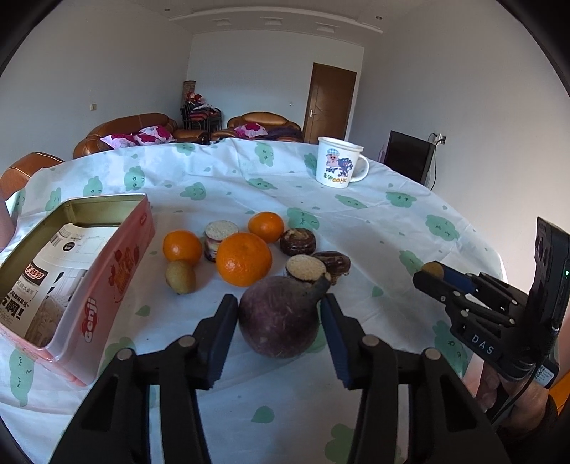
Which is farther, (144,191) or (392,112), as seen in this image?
(392,112)

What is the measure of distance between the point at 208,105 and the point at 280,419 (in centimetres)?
470.7

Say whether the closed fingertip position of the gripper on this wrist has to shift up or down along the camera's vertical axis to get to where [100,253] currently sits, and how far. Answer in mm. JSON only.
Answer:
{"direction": "up", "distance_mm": 28}

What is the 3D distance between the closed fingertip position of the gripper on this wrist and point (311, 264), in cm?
5.7

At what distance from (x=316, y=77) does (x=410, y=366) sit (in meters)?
4.669

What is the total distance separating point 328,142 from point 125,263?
39.7 centimetres

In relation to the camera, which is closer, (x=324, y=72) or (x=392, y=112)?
(x=392, y=112)

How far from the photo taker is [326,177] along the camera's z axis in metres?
0.440

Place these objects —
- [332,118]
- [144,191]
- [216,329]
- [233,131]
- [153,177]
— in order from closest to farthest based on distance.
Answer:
1. [216,329]
2. [144,191]
3. [153,177]
4. [233,131]
5. [332,118]

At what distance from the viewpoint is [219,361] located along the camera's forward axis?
2.97 inches

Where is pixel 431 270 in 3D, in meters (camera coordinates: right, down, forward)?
(0.147, 0.025, 0.171)

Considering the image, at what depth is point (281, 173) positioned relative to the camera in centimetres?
45.8

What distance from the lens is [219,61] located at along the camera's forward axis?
3.120 metres

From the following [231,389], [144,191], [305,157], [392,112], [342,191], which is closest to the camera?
[231,389]

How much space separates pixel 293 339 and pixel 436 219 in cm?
36.8

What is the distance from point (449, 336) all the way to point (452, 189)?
1543mm

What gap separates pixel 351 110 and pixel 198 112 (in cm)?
298.6

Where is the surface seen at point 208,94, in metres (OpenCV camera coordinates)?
(-1.448, -3.056, 3.529)

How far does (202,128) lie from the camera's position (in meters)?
3.468

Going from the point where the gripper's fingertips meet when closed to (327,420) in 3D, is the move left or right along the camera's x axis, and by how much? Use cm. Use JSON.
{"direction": "right", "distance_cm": 2.9}

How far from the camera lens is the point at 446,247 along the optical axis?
0.290 m

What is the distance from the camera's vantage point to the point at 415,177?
139.4cm

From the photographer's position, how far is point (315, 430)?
3.58 inches

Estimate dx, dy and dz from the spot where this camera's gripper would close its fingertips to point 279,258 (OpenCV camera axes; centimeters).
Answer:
(0.1, -2.0, 9.2)

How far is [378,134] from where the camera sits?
103.22 inches

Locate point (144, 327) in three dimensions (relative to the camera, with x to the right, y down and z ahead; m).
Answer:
(-0.099, 0.062, 0.130)

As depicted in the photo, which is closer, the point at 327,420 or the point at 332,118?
the point at 327,420
